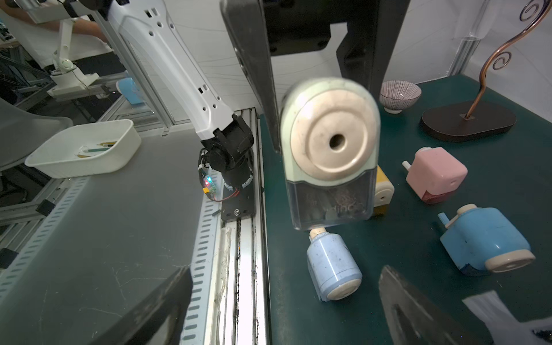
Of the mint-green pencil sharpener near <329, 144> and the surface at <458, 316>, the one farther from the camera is the surface at <458, 316>.
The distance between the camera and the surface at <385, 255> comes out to 32.9 centimeters.
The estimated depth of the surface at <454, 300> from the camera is 27.9 centimeters.
